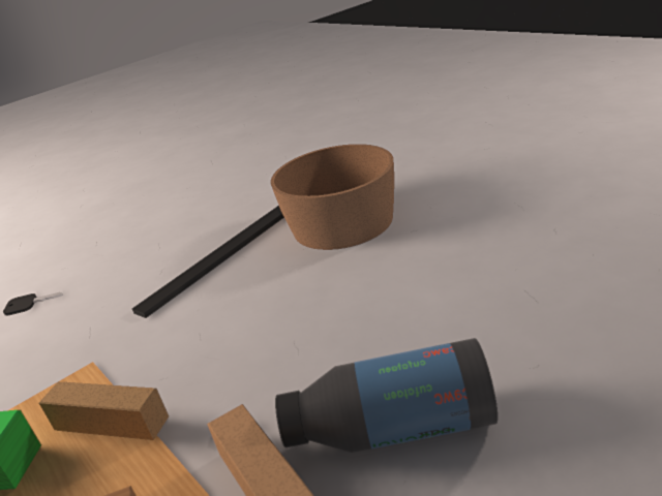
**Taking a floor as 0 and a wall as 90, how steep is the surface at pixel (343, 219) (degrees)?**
81°

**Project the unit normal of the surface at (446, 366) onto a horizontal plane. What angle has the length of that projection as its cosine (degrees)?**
71°

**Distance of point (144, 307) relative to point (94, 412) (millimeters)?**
145 mm

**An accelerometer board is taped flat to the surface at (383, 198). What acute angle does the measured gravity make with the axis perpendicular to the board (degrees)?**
81°

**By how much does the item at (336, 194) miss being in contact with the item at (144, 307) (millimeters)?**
19 mm

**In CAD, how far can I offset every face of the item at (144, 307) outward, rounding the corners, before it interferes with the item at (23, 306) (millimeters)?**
99 mm

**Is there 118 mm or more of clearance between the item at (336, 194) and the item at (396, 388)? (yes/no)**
yes

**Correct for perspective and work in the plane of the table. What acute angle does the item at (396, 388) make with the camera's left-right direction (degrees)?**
4°

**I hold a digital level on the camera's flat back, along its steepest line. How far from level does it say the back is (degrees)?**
61°

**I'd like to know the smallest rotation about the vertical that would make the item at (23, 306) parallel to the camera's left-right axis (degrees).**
9°

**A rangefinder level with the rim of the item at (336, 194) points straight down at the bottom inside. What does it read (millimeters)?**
52 mm

